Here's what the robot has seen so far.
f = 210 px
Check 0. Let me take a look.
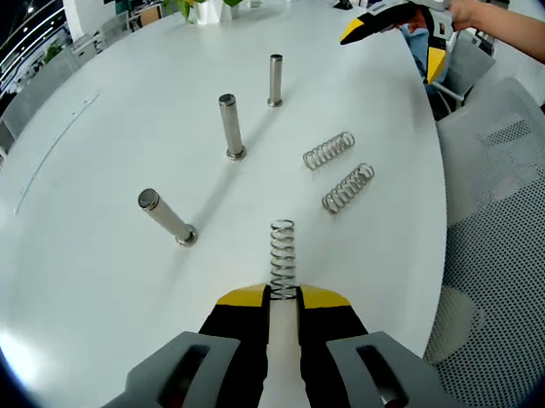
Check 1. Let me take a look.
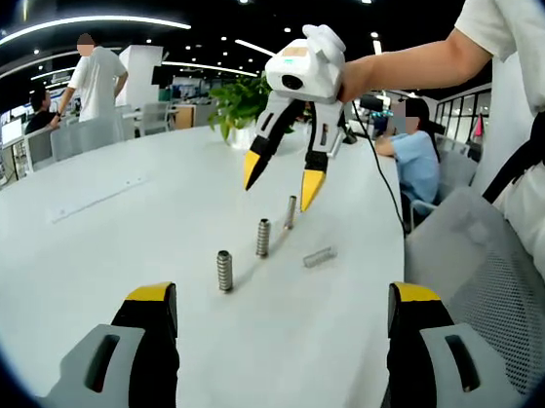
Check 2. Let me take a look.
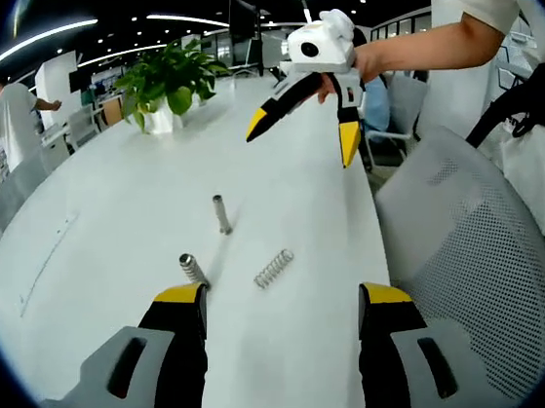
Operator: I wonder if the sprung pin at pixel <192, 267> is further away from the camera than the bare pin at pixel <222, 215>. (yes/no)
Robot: no
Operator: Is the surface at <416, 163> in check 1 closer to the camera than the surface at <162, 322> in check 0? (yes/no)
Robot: no
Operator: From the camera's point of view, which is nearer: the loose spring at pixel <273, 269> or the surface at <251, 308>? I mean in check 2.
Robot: the surface at <251, 308>
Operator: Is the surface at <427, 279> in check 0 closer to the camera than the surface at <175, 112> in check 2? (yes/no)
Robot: yes
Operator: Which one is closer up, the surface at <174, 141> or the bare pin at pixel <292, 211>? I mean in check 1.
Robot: the bare pin at pixel <292, 211>
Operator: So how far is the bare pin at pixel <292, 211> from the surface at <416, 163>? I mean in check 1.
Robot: about 1020 mm
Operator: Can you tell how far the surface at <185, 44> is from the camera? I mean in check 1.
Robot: about 4132 mm
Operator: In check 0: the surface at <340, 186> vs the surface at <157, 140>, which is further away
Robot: the surface at <157, 140>
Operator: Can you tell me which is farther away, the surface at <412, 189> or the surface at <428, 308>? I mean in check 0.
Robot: the surface at <412, 189>
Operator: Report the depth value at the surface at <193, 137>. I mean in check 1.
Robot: about 914 mm
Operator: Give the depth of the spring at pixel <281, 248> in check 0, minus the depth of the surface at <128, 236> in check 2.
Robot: -124 mm
